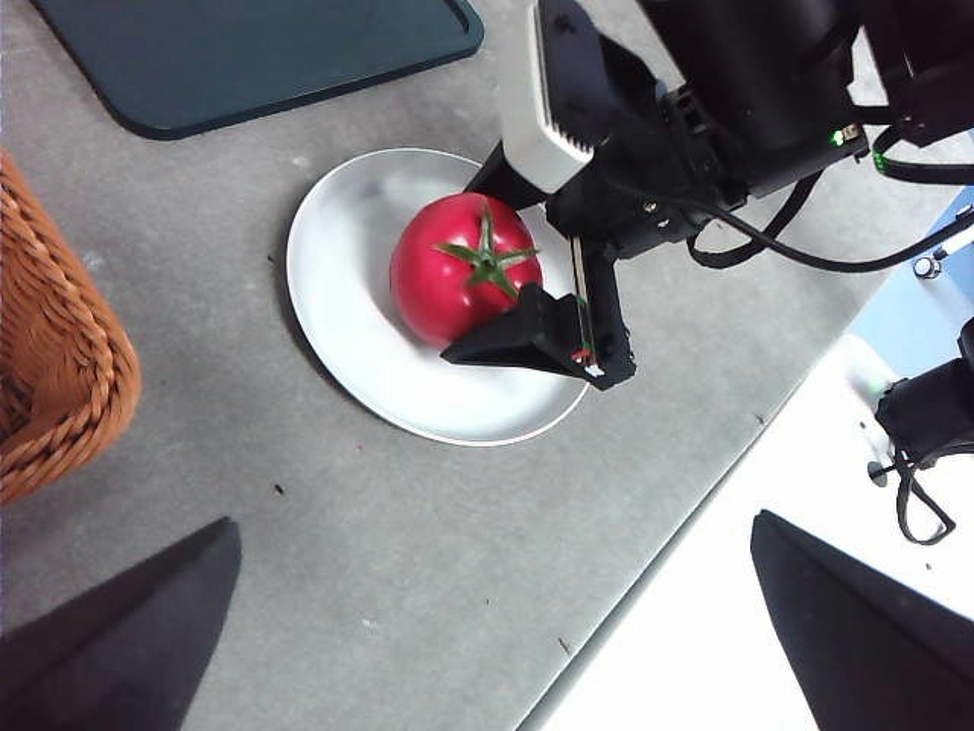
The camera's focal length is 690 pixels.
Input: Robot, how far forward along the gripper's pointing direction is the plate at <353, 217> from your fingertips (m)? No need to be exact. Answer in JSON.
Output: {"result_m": 0.29}
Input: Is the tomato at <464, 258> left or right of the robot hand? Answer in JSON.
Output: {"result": "left"}
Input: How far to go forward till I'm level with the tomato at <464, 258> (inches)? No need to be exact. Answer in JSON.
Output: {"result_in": 9}
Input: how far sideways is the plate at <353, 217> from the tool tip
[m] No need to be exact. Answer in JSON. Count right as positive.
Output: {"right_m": -0.08}
